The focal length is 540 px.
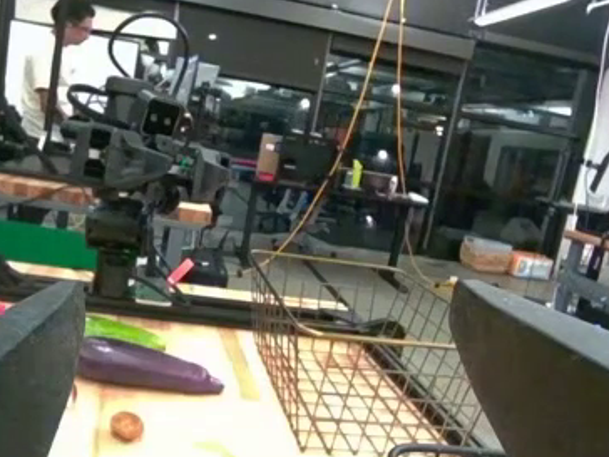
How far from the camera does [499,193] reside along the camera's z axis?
5.498 meters

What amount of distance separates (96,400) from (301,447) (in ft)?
0.651

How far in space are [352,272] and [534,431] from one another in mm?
4679

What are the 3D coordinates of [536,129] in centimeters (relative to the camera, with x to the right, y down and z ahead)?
(216.1, -93.7, 544.8)

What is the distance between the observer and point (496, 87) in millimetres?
5275

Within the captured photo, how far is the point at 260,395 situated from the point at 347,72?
14.938 ft

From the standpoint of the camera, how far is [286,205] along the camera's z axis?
481.3cm

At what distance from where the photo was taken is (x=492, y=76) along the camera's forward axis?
206.33 inches

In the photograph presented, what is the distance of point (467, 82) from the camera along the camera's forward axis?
5.196 m

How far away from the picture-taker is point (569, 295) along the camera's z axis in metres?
3.860

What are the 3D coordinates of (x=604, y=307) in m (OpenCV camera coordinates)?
(1.690, 0.446, 3.350)

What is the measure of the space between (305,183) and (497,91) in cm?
214.6

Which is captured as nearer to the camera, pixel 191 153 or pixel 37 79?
pixel 191 153

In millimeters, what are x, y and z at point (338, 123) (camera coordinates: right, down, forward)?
(288, -940, 4920)

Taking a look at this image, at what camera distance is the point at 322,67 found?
4.770m

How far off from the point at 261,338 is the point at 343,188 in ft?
12.834

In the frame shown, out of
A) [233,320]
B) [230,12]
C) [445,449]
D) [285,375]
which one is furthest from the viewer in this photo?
[230,12]

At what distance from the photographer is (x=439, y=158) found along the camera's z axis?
17.266ft

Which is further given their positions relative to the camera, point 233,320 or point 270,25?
point 270,25

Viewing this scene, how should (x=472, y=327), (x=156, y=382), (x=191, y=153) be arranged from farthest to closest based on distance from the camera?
(x=191, y=153) > (x=156, y=382) > (x=472, y=327)

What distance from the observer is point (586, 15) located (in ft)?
17.384

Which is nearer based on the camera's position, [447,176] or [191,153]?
[191,153]

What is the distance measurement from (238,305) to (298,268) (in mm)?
3732
